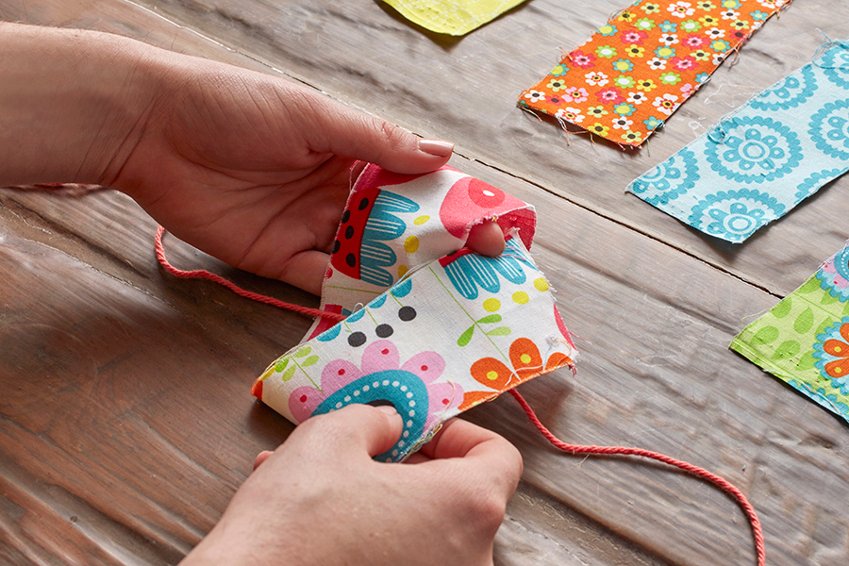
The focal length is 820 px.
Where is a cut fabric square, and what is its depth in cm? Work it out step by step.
Location: (428, 345)
Endpoints: (262, 400), (553, 304)
Apparent size = √((553 − 262)² + (400 − 304)²) = 306 px
True size ≈ 11.5 cm
Depth = focal length × true size / apparent size = 820 × 11.5 / 306 = 30.8 cm
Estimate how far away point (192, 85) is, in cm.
33.6
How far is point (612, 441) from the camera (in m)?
0.310
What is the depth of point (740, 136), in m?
0.396
